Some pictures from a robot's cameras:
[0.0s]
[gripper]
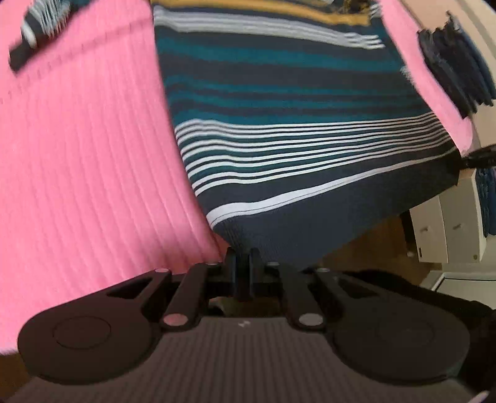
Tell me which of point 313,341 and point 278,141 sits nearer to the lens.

point 313,341

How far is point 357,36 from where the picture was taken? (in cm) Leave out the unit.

30.7

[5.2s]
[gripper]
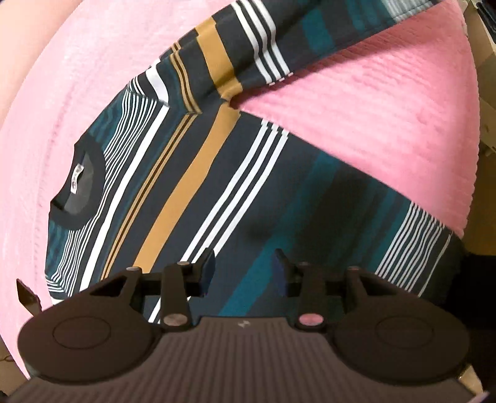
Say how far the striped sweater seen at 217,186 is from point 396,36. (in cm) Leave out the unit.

32.4

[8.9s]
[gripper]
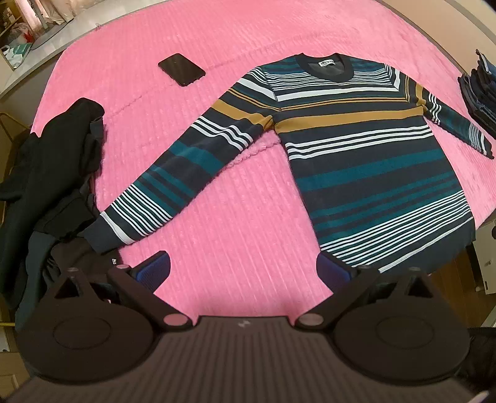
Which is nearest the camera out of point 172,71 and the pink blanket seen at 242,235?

pink blanket seen at 242,235

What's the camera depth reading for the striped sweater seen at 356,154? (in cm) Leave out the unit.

40.3

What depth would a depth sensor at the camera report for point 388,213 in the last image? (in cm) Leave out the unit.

35.7

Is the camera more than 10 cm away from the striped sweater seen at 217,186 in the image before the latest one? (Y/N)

Y.

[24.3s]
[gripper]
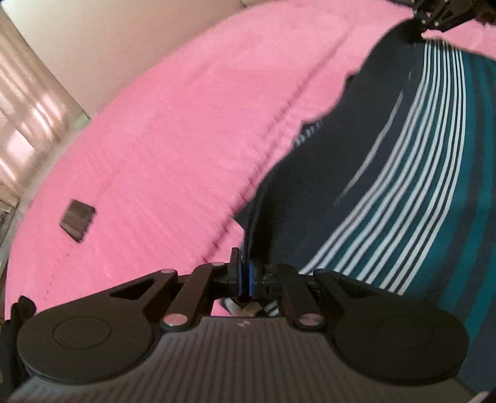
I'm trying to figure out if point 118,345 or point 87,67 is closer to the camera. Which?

point 118,345

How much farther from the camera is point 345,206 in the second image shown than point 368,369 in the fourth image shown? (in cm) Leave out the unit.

17.3

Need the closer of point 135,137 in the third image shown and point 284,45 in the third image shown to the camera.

point 135,137 in the third image shown

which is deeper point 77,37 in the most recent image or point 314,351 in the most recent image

point 77,37 in the most recent image

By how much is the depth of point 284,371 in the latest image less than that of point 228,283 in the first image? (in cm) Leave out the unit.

5.7

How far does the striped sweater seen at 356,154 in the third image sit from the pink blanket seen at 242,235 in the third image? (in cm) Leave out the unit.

26.8

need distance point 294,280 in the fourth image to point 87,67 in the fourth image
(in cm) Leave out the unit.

119.2

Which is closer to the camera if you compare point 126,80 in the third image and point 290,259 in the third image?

point 290,259 in the third image

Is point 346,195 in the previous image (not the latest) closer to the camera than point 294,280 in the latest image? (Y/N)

N.

